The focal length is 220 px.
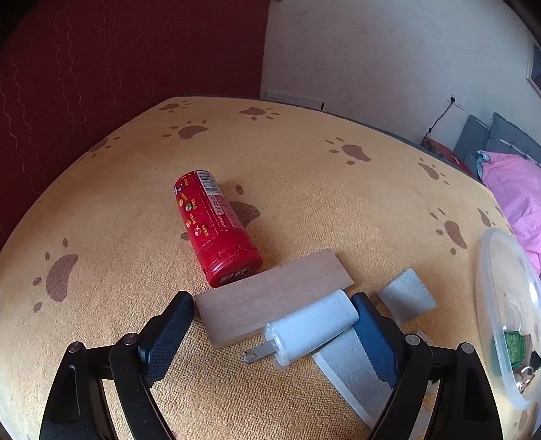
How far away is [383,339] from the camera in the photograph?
2.69 inches

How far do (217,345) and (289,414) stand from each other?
0.178 ft

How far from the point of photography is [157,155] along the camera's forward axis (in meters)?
0.220

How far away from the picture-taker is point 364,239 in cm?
16.5

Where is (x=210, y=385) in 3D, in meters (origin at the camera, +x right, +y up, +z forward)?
(-0.031, -0.085, 0.086)

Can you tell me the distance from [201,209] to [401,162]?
0.284 metres

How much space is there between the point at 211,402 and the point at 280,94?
160.3cm

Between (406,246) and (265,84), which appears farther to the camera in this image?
(265,84)

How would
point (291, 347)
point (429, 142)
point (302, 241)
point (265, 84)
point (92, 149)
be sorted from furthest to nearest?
point (265, 84)
point (429, 142)
point (92, 149)
point (302, 241)
point (291, 347)

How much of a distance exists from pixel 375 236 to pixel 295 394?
0.443 feet

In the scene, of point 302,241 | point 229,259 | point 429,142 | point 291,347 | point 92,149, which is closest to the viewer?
point 291,347

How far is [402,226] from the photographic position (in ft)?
0.590

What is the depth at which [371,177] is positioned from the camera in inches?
8.92

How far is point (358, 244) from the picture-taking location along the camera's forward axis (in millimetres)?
160

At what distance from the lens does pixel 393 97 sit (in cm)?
113.3

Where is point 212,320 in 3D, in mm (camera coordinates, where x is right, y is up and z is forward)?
(-29, -50, 99)

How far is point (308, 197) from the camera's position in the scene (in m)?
0.190

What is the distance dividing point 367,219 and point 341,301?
0.105 meters

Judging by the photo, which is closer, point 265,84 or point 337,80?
point 337,80

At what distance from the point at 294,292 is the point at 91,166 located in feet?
0.926

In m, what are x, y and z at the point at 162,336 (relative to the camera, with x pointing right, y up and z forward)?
(-0.043, -0.045, 0.070)

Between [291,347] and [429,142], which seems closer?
[291,347]

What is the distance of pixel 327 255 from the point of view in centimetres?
13.3
